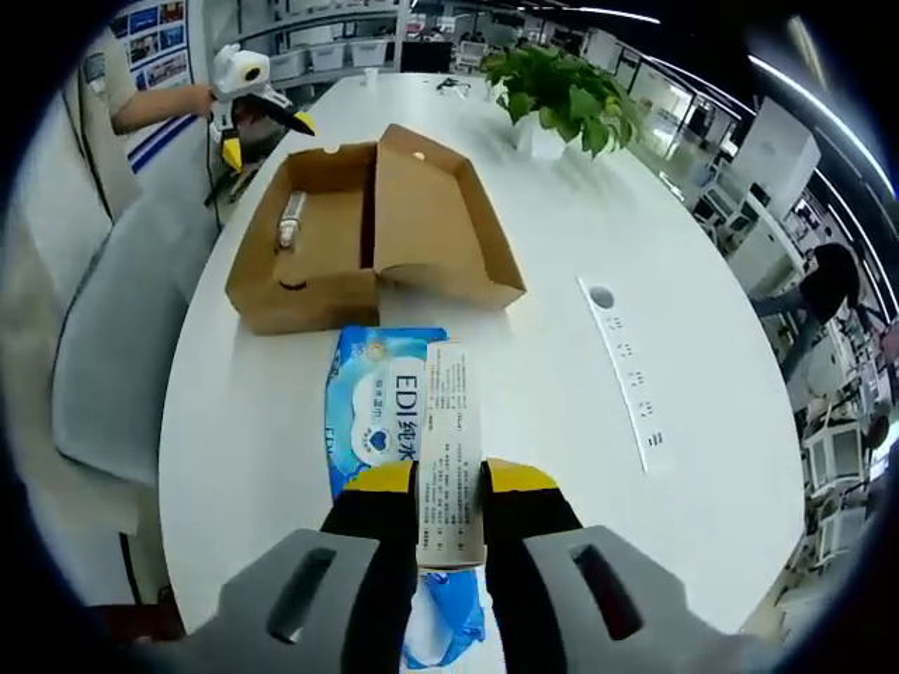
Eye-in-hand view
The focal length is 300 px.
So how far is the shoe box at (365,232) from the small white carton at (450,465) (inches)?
14.3 inches

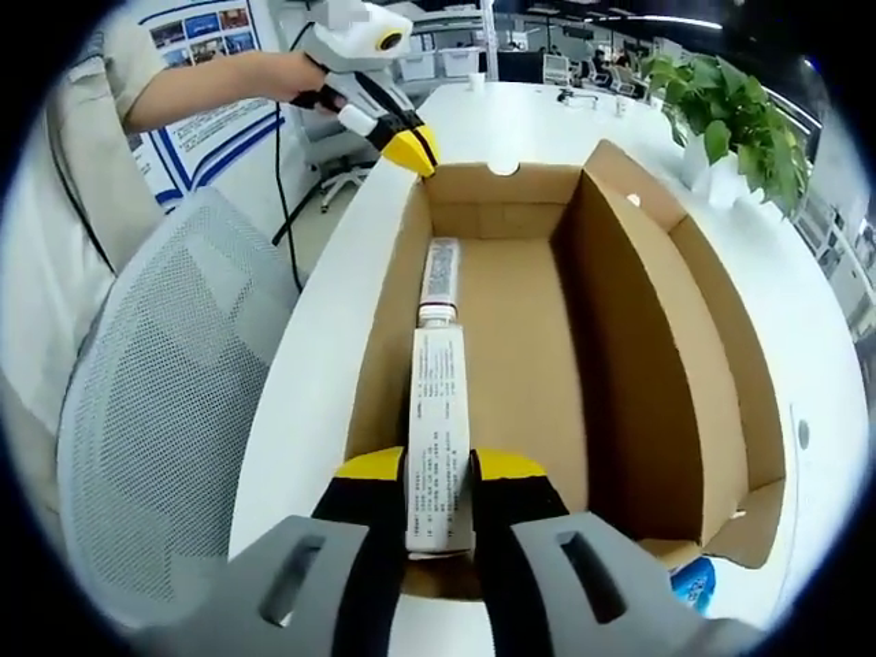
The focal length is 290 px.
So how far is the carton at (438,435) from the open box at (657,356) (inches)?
4.8 inches

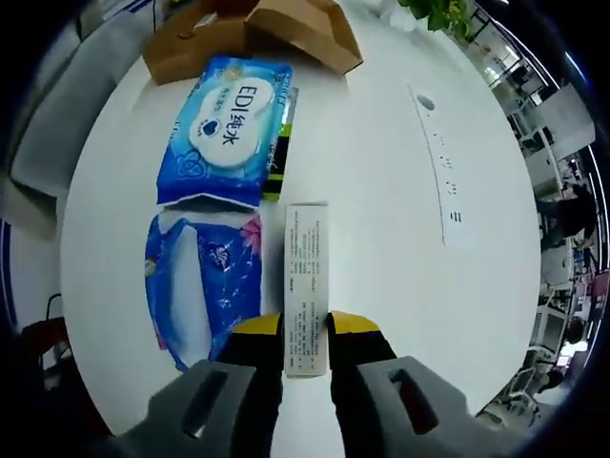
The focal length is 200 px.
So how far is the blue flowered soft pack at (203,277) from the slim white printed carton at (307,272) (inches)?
2.7 inches

